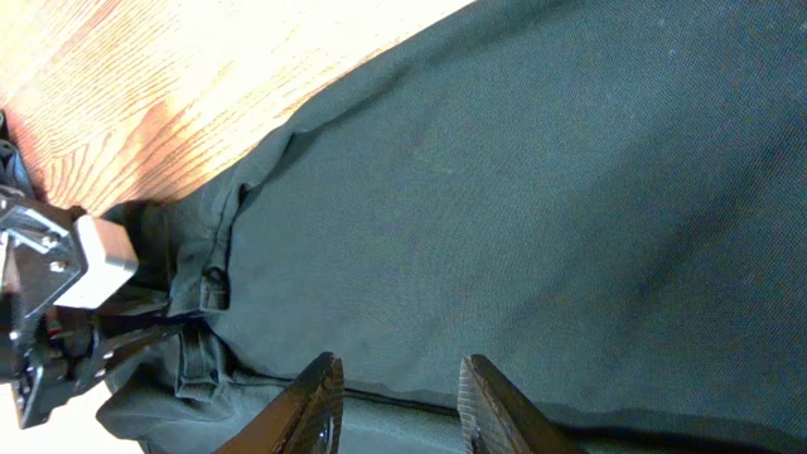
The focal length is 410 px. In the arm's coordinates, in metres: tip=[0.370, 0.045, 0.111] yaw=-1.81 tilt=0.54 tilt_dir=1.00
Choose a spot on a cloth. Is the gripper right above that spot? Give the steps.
Cloth: pixel (530, 189)
Spot straight below the gripper: (524, 243)
Offset right in the image ~ 0.000 m
Offset up in the image ~ 0.027 m
Image right, in the arm's axes = (cos(yaw), sin(yaw)) = (cos(-1.81), sin(-1.81)) = (-0.237, -0.972)
Image up, in the arm's axes = (-sin(yaw), cos(yaw)) = (0.972, -0.237)
Move = offset right * image right + offset up * image up = 0.000 * (-0.237, -0.972) + 0.027 * (0.972, -0.237) = (0.026, -0.006) m
New position = tip + move = (0.370, 0.045) + (0.026, -0.006) = (0.396, 0.039) m
Distance to move = sqrt(0.026**2 + (-0.006)**2) = 0.027 m
Lined up (within 0.02 m)? 0.027 >= 0.02, so no
